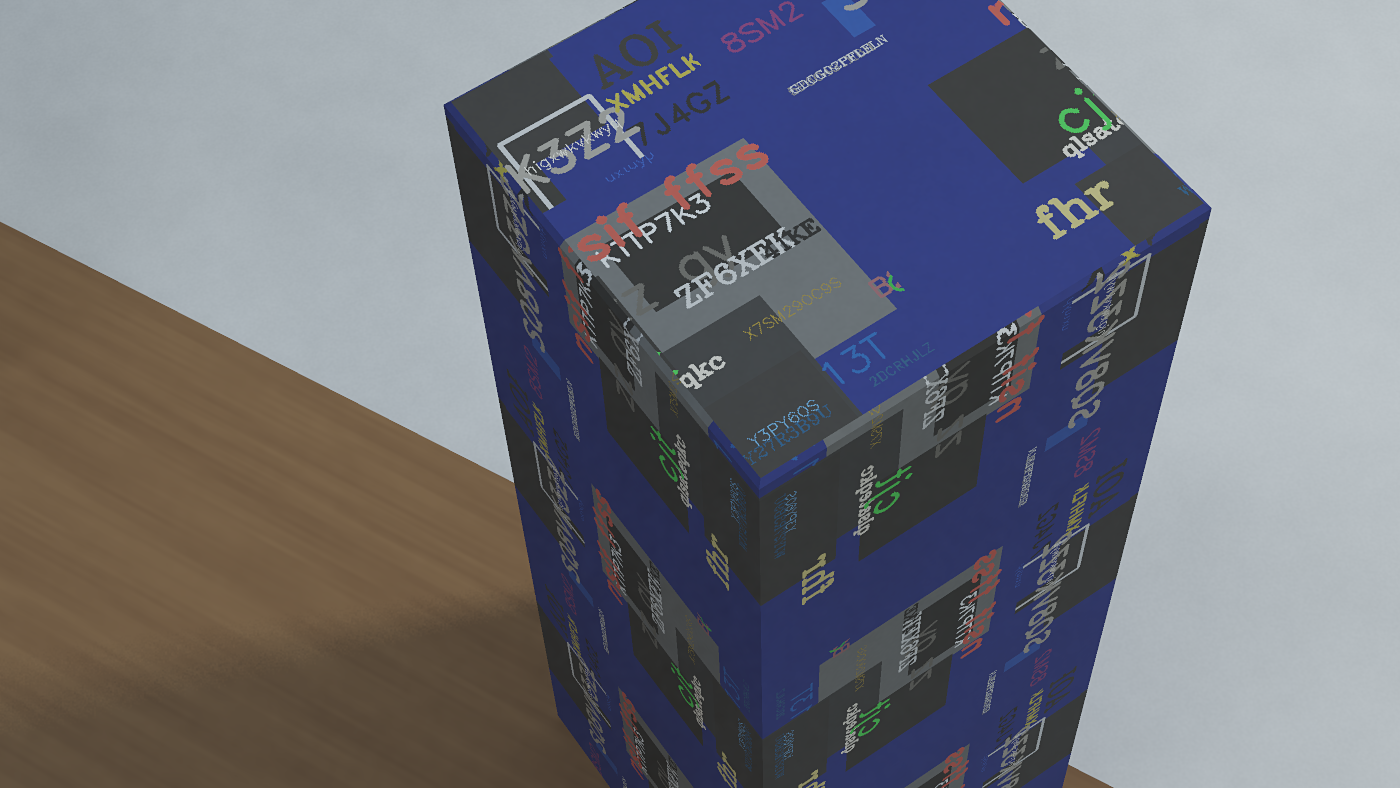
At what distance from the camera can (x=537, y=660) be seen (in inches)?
19.23

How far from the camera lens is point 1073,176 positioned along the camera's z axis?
30.6 cm

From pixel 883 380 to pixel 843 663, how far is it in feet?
0.22

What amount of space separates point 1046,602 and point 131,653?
206 millimetres

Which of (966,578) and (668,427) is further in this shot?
(966,578)

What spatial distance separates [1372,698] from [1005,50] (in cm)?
21.6

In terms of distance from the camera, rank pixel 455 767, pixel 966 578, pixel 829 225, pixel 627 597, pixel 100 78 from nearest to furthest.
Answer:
pixel 829 225 < pixel 966 578 < pixel 627 597 < pixel 455 767 < pixel 100 78

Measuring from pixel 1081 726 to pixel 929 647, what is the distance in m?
0.13

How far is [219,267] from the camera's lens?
1.786 feet

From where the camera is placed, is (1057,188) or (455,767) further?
(455,767)

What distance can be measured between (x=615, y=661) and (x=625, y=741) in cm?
3.4

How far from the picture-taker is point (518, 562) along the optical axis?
0.50 m

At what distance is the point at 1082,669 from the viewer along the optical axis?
416 mm

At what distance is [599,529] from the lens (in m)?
0.37

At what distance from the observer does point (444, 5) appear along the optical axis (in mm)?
584

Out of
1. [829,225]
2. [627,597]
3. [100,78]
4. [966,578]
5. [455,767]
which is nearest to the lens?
[829,225]

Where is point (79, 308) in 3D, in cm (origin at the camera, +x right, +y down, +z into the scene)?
(-13.9, -1.9, 53.8)

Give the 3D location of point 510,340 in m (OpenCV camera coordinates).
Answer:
(-0.028, -0.008, 0.352)

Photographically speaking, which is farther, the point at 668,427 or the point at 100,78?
the point at 100,78

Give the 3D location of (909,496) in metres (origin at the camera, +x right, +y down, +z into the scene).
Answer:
(0.027, 0.013, 0.313)

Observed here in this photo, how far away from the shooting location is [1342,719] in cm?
47.8

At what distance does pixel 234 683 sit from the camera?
48.8cm

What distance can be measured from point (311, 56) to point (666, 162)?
0.938ft
